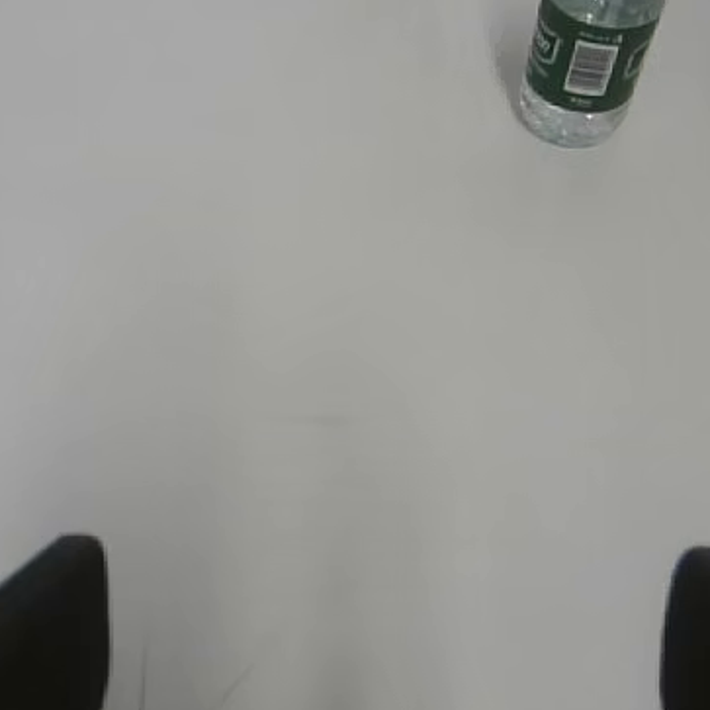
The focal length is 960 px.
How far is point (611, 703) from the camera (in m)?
0.33
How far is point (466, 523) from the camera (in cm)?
37.3
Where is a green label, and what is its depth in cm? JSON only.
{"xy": [581, 65], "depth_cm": 48.1}
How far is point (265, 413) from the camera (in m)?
0.40
